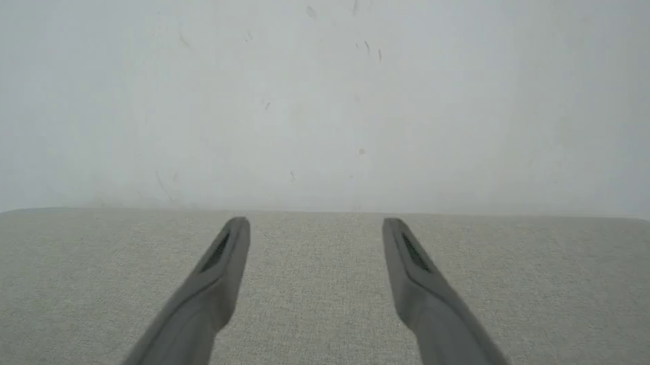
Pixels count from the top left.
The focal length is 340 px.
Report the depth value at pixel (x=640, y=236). Around 397 mm
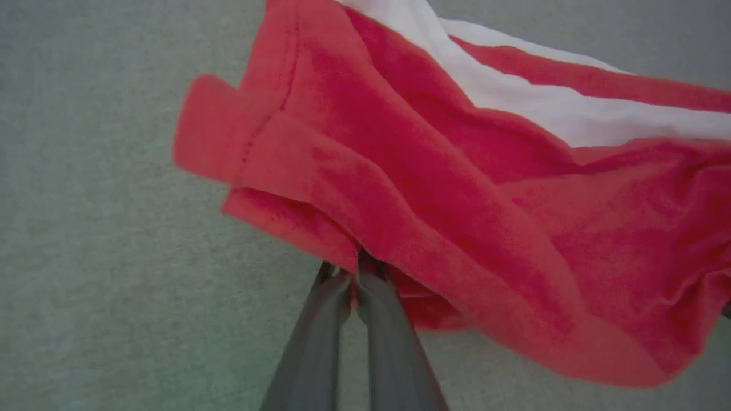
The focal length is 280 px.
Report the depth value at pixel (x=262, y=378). Around 101 mm
